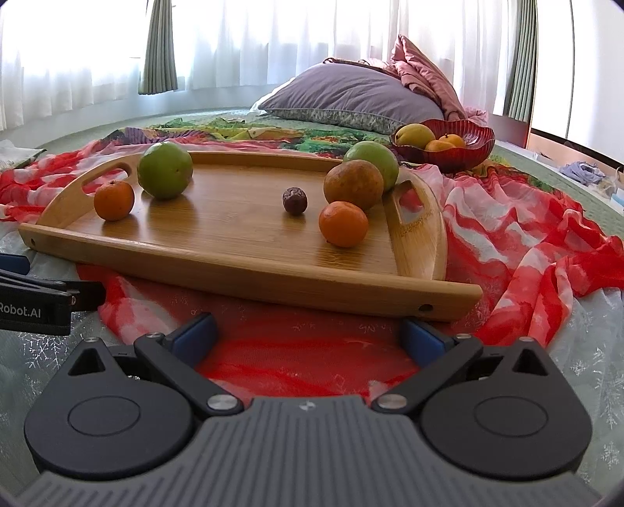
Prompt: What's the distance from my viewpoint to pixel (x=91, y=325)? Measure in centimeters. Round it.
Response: 13

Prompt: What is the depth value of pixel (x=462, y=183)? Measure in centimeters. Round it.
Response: 37

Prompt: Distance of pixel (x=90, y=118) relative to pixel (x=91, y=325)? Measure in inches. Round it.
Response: 62

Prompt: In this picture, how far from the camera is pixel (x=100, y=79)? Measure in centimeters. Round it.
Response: 104

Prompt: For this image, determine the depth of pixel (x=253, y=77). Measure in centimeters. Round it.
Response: 149

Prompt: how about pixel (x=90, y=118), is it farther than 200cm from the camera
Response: No.

